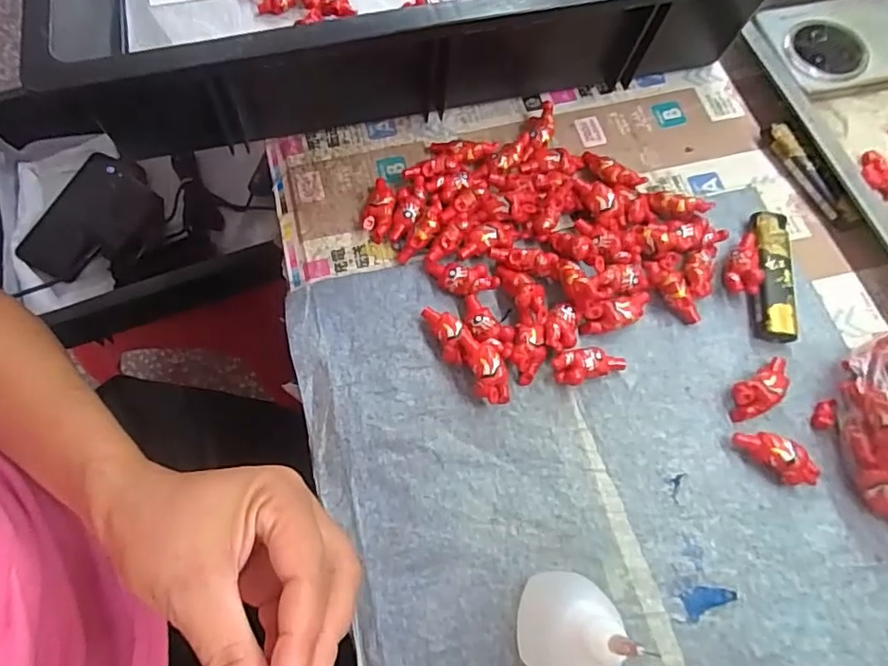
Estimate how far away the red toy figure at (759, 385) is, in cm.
31.6
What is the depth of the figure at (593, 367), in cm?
32.5
